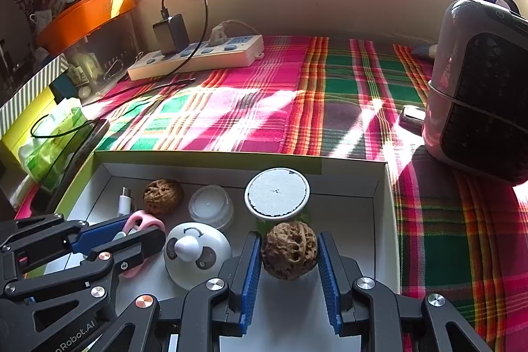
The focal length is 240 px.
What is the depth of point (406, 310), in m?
0.066
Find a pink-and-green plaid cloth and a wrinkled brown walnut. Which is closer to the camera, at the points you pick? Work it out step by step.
Pink-and-green plaid cloth: at (480, 231), depth ~ 12.4 cm
Wrinkled brown walnut: at (289, 246), depth ~ 10.3 cm
Compare the depths: 10.3 < 12.4
Closer to the camera: wrinkled brown walnut
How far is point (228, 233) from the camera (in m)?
0.144
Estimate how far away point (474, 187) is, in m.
0.146
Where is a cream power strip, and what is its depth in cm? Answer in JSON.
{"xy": [240, 51], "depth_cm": 28.4}
